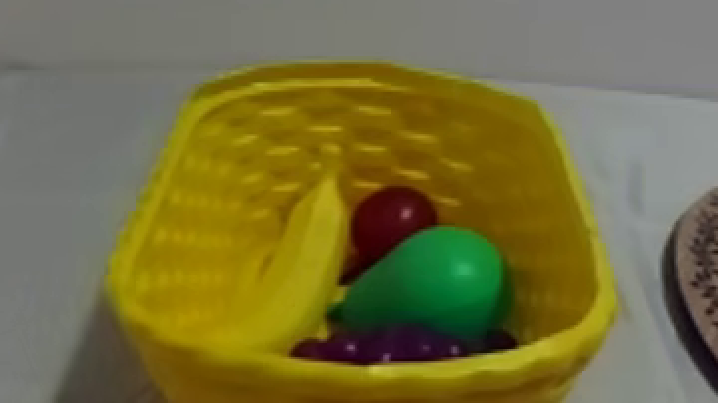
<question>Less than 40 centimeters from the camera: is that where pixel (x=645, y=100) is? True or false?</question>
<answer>False.</answer>
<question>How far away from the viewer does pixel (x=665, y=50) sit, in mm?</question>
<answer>The camera is 644 millimeters from pixel (x=665, y=50).</answer>
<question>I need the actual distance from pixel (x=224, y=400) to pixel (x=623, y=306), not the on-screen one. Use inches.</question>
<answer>Estimated: 10.0 inches.</answer>
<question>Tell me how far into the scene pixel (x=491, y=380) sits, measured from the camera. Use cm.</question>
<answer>Pixel (x=491, y=380) sits about 22.9 centimeters away.</answer>
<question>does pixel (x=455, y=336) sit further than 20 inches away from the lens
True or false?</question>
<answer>False.</answer>
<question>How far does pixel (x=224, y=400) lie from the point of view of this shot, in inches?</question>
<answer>About 9.4 inches from the camera.</answer>
